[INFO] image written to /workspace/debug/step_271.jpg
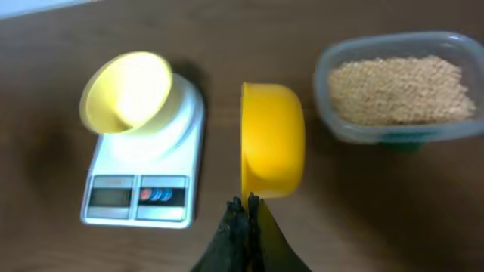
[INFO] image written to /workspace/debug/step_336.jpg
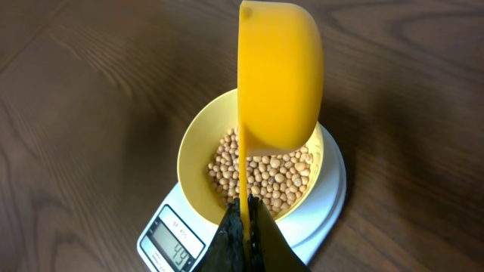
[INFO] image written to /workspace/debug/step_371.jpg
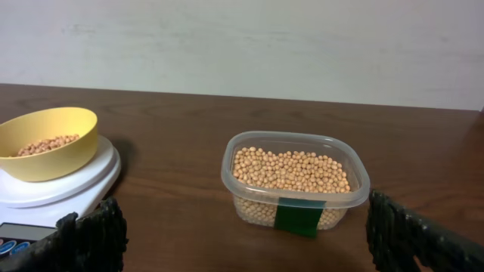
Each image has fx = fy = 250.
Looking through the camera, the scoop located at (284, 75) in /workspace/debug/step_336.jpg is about 3.5 in away.
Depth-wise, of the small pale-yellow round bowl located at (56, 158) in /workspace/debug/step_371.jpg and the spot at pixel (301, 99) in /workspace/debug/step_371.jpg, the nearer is the small pale-yellow round bowl located at (56, 158) in /workspace/debug/step_371.jpg.
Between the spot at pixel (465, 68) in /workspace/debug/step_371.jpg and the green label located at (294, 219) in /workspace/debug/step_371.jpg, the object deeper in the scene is the spot at pixel (465, 68) in /workspace/debug/step_371.jpg.
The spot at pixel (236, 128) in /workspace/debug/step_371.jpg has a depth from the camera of 19.0 in.
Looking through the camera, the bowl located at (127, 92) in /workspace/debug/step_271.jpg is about 13.5 in away.
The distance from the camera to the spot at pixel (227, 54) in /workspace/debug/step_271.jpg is 15.9 in.
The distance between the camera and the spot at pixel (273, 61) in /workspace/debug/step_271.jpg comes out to 14.9 in.
